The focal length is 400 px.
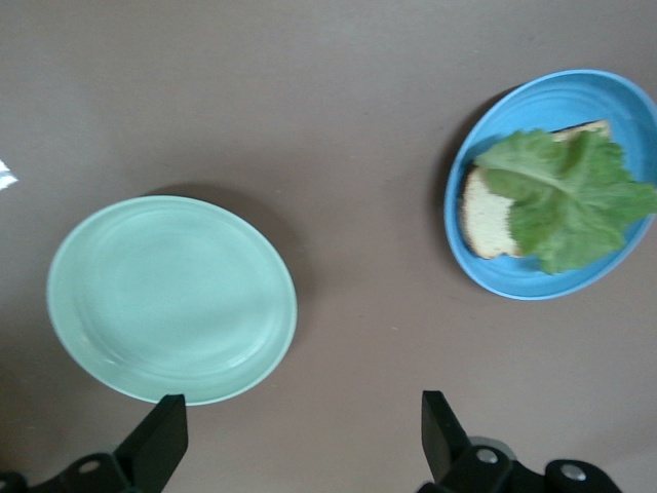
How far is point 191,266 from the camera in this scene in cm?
34.3

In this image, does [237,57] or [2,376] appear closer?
[237,57]

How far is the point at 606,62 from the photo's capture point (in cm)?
32.6

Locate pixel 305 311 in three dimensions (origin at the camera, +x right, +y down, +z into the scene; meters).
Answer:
(-0.025, 0.058, 0.377)

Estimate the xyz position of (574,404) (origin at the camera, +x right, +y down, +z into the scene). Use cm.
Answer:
(28.4, 18.0, 46.2)

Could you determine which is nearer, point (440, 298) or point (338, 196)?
point (338, 196)

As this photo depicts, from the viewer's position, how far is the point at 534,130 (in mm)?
307

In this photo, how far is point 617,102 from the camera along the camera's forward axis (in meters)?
0.324

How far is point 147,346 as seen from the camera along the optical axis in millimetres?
364

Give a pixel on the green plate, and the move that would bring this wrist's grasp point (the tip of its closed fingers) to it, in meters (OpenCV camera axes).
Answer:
(169,297), offset (-0.133, -0.021, 0.187)

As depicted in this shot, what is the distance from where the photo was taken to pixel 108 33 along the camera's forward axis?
28.0 centimetres

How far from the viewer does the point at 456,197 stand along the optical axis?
0.339 meters

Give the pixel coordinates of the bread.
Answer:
(487, 216)

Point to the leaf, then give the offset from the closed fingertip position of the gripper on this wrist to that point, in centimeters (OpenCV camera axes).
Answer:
(568,193), offset (20.1, -10.9, 15.5)

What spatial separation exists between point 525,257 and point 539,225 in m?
0.045

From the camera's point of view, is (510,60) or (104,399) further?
(104,399)

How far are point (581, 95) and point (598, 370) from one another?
0.308 meters

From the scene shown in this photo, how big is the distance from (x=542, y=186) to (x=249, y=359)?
0.297m

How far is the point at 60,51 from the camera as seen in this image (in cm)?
28.0

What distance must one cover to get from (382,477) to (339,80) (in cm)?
43.4
